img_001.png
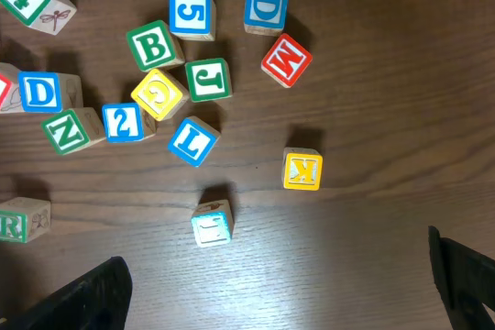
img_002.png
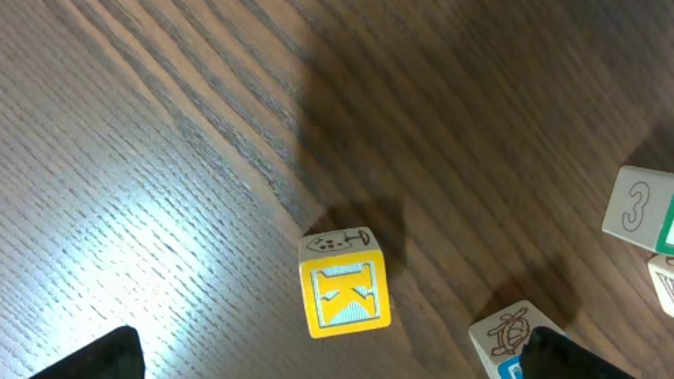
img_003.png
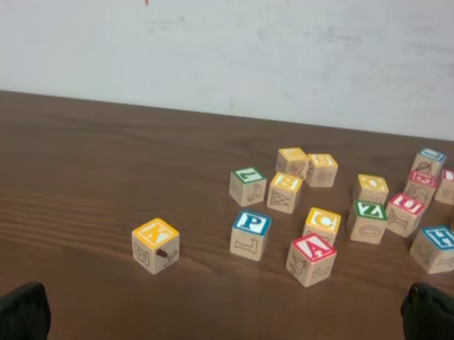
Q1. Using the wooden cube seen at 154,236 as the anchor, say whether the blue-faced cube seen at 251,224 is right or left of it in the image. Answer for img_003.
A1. right

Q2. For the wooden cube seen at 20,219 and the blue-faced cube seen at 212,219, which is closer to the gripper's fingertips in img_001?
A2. the blue-faced cube

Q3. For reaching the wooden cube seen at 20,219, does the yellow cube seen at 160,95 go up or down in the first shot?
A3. down

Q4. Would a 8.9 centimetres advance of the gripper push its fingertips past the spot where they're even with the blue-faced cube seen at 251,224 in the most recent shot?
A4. no

